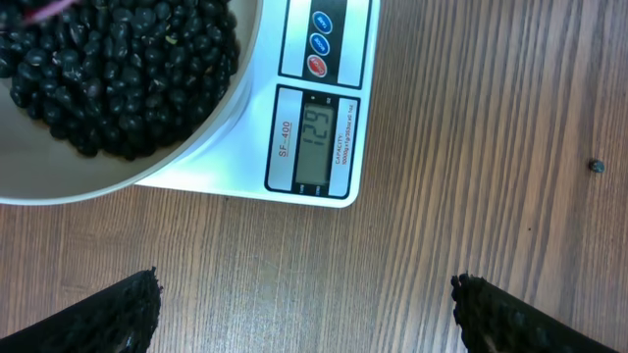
(1) Aligning with the display at x=316, y=137. Lateral correction? Vertical correction? Tell me briefly.
Solution: 0.1 cm right and 0.5 cm up.
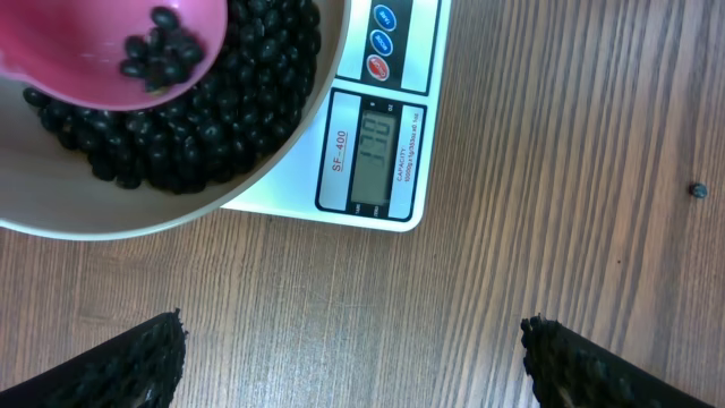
(2) Aligning with the scale at x=380, y=141. Lateral correction? Vertical correction? Tell me briefly.
Solution: 0.9 cm right and 1.4 cm up.
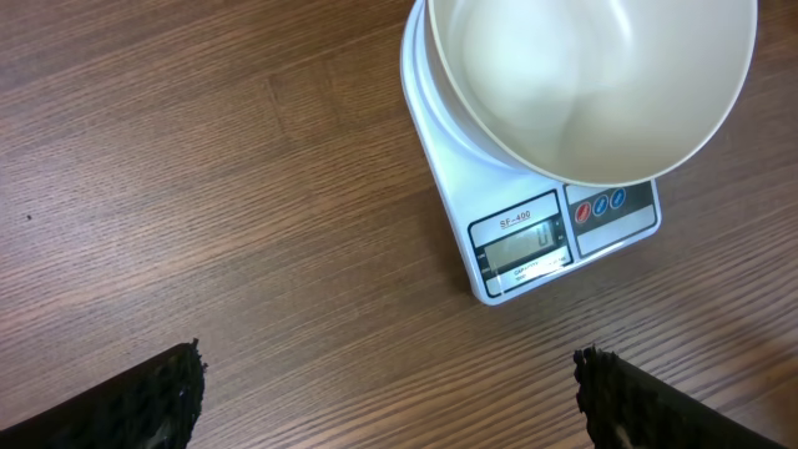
(3) Aligning with the bowl at x=586, y=75. Lateral correction? Vertical correction? Tell me briefly.
Solution: 11.7 cm right and 4.6 cm up.
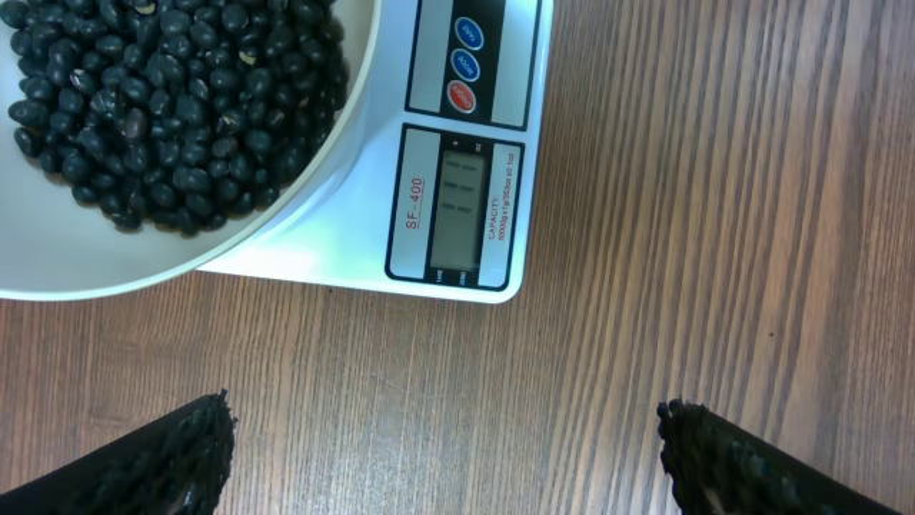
(4) Aligning with the beans at x=173, y=115. Lateral correction? Vertical correction? Tell me briefly.
Solution: 10.2 cm left and 4.6 cm up.
